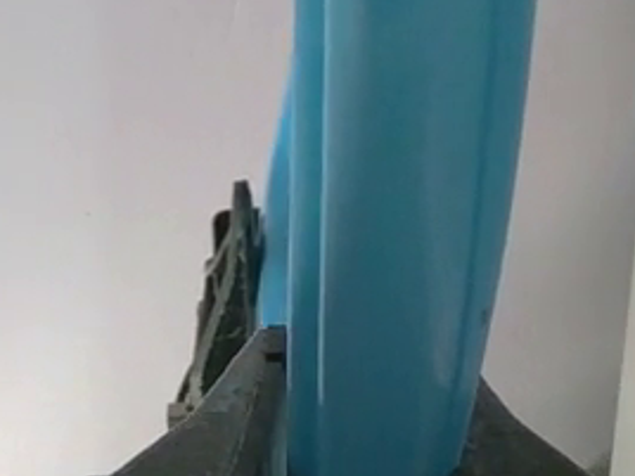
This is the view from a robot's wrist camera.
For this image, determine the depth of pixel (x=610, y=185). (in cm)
86.9 cm, roughly.
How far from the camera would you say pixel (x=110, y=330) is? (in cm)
I'd estimate 88.6 cm.
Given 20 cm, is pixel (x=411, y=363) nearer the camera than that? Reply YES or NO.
YES
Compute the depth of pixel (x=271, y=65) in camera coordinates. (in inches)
It's about 33.1 in away.
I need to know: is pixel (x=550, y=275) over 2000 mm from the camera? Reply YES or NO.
NO
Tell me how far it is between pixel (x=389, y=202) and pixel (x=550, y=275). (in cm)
The distance is about 82.7 cm.
